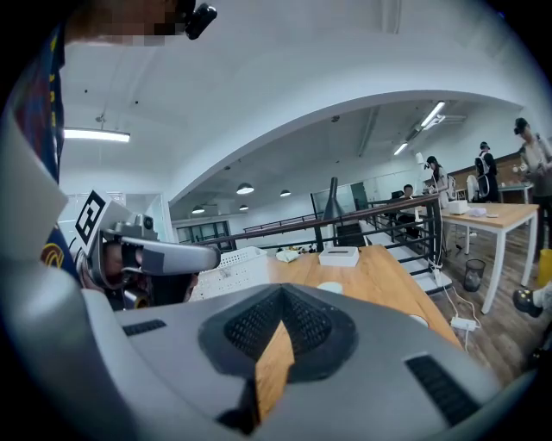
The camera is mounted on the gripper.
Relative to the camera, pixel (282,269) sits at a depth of 0.81 meters.
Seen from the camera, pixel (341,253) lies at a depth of 0.68 meters.
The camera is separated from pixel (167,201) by 2.60 meters.
